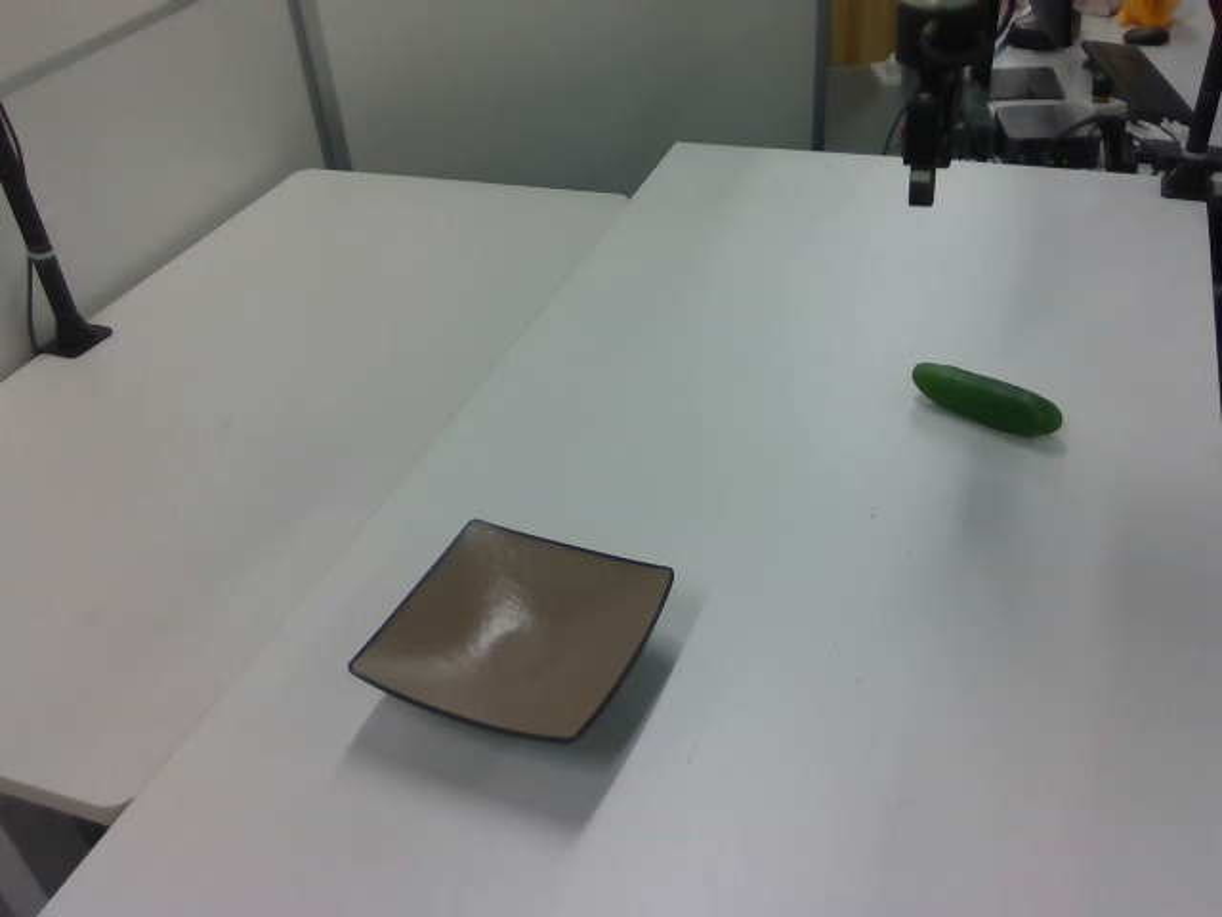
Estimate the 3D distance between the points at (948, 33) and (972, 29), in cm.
2.3
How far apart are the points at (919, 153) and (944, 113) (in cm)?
4.7
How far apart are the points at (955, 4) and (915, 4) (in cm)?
3.3
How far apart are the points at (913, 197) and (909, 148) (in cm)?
5.5
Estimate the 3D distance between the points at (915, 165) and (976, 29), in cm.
11.9
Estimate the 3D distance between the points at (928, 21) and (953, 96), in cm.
7.1
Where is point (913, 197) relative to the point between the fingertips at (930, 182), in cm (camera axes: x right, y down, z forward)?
-2.7, 2.4, -4.4
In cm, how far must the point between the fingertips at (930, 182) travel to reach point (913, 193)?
5.8
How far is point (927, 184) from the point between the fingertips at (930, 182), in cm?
6.1
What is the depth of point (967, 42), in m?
0.980
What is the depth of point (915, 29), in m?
0.980
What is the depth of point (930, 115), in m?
0.981
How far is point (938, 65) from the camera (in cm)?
98.8
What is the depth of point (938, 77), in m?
0.993
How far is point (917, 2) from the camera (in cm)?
97.4
